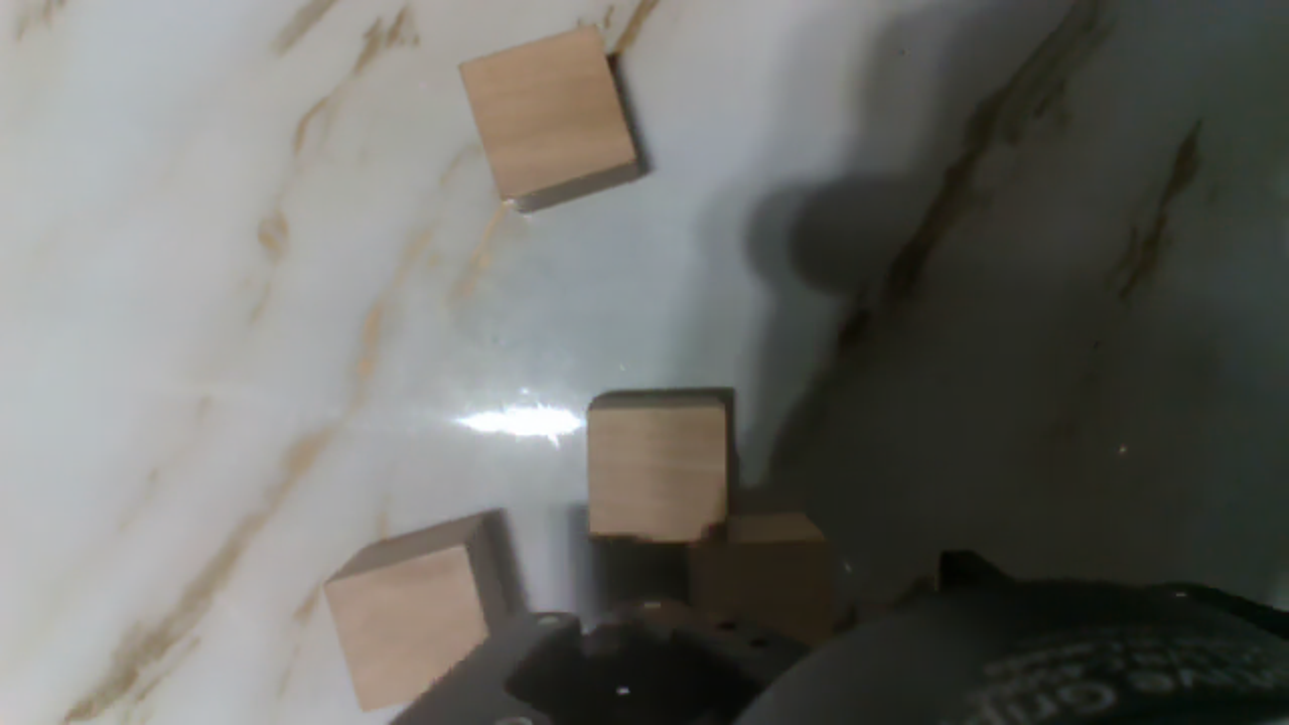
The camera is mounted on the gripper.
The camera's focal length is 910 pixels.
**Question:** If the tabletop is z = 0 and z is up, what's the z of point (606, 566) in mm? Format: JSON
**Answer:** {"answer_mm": 0}

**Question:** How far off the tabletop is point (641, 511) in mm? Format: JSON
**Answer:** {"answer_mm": 27}

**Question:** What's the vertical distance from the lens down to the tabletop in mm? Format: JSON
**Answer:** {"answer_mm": 221}

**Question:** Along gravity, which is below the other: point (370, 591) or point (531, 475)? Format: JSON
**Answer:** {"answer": "point (531, 475)"}

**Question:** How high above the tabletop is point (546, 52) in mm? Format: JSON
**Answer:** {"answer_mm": 30}

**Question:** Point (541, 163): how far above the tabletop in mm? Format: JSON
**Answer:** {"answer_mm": 29}

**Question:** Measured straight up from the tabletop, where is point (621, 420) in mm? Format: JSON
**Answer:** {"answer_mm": 27}

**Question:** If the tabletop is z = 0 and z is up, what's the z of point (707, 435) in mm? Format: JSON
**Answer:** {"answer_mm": 28}

